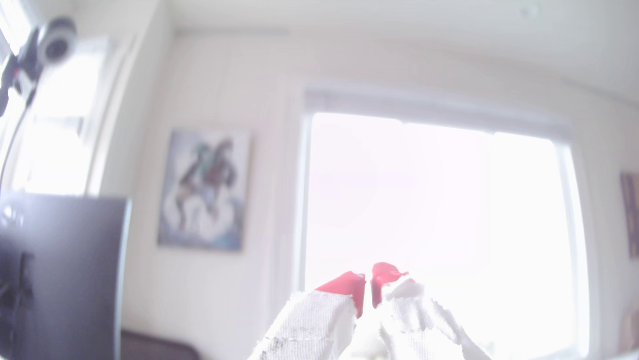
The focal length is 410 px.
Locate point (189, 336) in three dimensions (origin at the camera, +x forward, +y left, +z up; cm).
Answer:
(81.9, 32.9, -33.5)

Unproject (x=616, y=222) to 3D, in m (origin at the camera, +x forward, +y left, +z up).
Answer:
(1.036, -0.924, -0.113)

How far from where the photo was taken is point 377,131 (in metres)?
1.091

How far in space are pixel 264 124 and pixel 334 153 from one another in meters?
0.196

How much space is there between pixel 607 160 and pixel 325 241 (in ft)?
3.290

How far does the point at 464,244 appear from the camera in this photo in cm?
100.6

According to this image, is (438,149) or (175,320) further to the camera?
(438,149)

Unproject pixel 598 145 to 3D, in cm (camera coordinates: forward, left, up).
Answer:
(113.3, -90.7, 14.9)

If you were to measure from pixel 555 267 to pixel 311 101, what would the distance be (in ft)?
2.752

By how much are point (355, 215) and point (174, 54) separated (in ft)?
2.320

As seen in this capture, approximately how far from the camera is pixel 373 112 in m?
1.099

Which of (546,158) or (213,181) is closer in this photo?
(213,181)

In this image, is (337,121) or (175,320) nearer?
(175,320)

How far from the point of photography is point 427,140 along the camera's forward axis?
1.100 m

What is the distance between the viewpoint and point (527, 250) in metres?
1.013

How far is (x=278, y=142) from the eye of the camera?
1015mm

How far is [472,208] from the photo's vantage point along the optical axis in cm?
104.2

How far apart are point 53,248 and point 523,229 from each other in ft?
3.567

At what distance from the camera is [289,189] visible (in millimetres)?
975

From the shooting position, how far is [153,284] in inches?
33.62

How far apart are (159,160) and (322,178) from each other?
0.425 m
